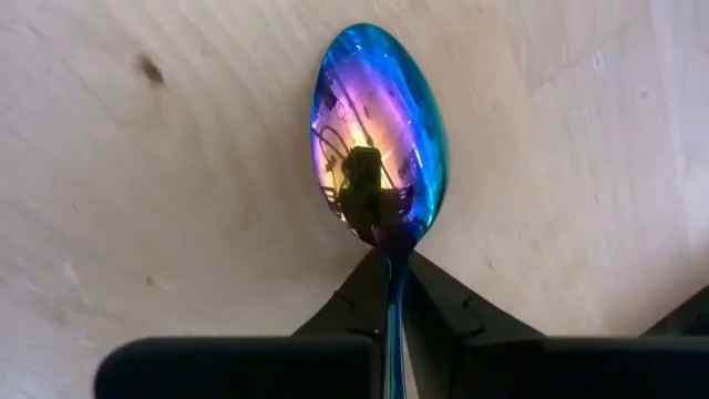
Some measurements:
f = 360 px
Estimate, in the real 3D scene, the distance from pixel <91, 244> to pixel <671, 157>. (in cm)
19.5 cm
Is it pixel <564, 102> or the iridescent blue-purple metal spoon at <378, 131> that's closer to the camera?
the iridescent blue-purple metal spoon at <378, 131>
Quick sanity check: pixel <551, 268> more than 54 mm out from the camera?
yes
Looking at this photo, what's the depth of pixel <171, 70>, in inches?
3.2 in
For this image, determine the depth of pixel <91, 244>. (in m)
0.088 m
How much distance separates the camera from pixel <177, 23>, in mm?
79 mm
